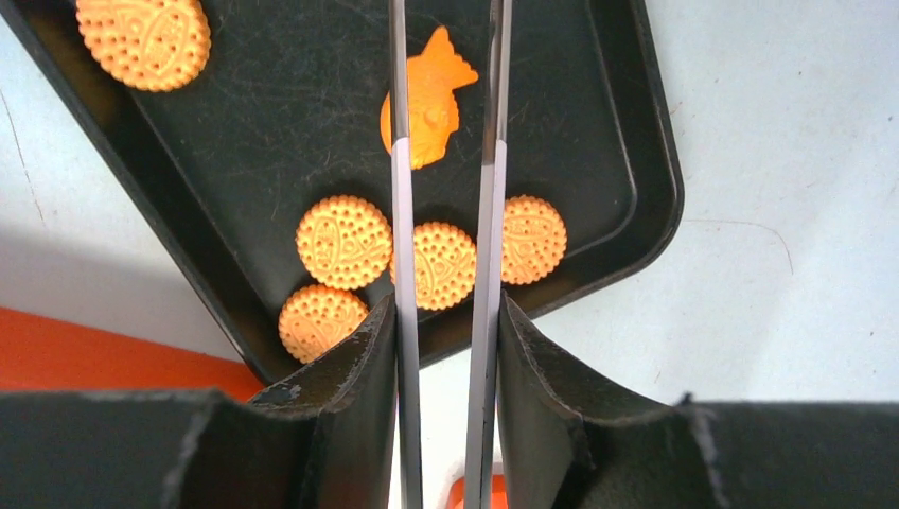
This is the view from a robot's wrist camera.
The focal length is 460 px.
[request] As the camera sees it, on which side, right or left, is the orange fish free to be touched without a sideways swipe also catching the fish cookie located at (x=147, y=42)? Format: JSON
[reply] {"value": "right"}
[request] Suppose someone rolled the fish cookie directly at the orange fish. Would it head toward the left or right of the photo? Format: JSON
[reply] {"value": "right"}
